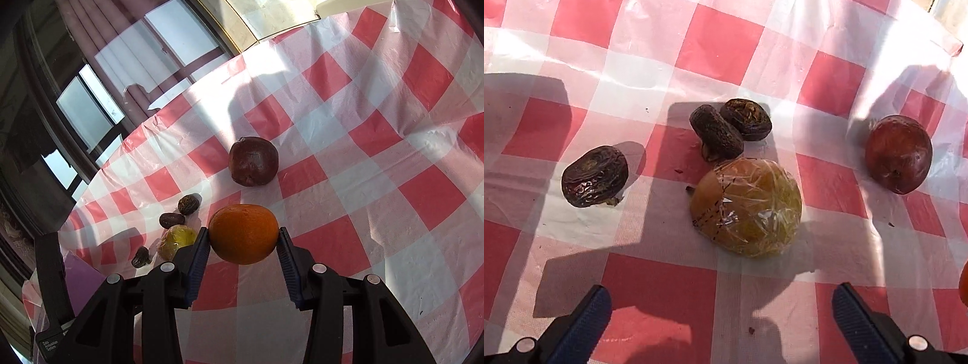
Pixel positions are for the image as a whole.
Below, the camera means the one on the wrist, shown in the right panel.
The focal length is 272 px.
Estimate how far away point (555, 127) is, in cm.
17.1
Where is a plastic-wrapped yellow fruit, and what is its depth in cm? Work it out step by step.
Position in the image: (747, 206)
Endpoints: (700, 180), (796, 229)
Size in the image = √((796 - 700)² + (229 - 180)²) = 108 px
True size ≈ 5.8 cm
Distance from the camera = focal length × true size / size in the image = 272 × 5.8 / 108 = 14.6 cm
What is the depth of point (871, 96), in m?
0.211
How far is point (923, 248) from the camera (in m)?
0.182
